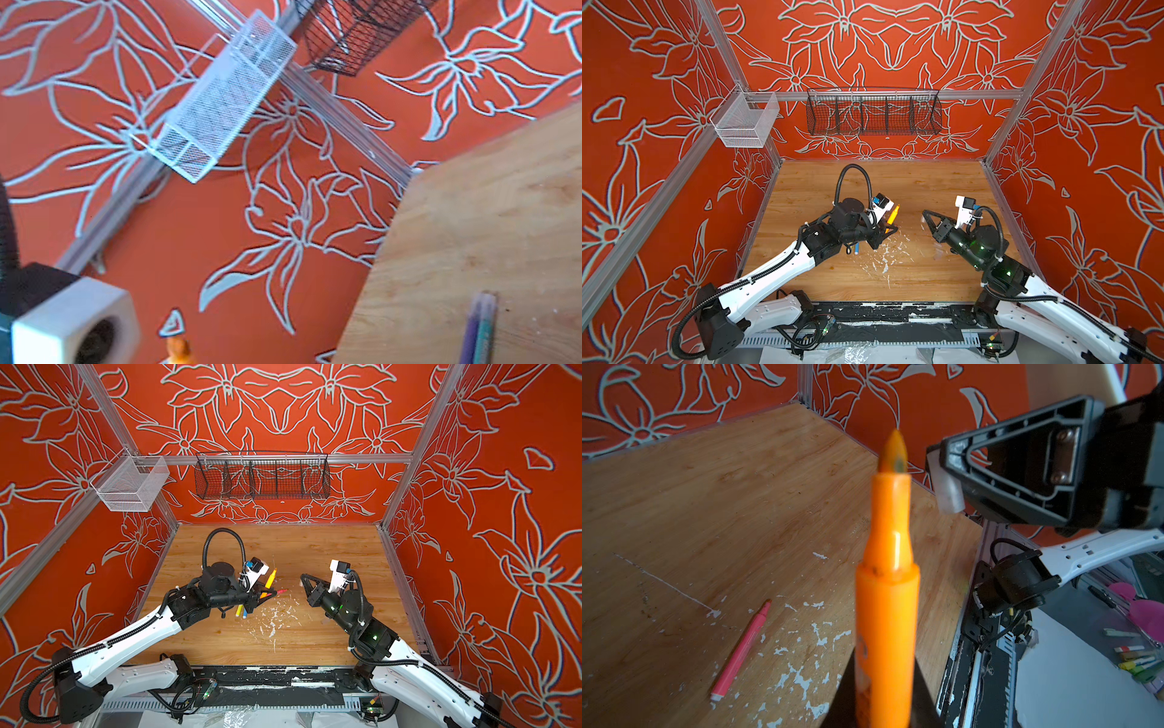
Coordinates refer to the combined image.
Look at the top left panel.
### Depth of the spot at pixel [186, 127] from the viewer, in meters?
0.704 m

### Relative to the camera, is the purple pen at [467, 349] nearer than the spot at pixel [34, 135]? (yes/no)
yes

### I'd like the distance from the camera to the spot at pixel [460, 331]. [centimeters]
53.5 cm

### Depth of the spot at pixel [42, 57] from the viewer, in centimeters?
80.2 cm

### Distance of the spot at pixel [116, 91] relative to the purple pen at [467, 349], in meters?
0.673 m

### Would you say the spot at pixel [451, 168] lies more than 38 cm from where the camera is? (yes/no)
yes

